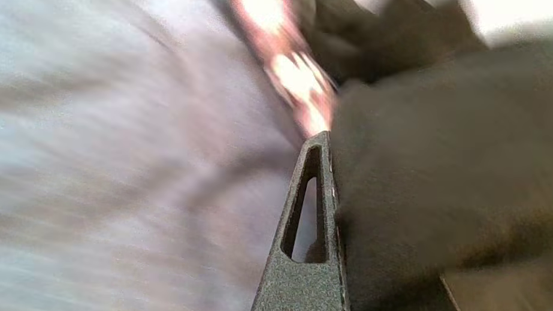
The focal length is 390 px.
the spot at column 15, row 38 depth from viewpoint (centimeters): 20.4
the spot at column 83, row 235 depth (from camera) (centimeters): 18.5
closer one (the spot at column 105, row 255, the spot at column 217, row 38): spot at column 105, row 255
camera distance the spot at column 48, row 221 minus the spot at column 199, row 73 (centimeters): -5.3
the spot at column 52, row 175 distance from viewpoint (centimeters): 18.8
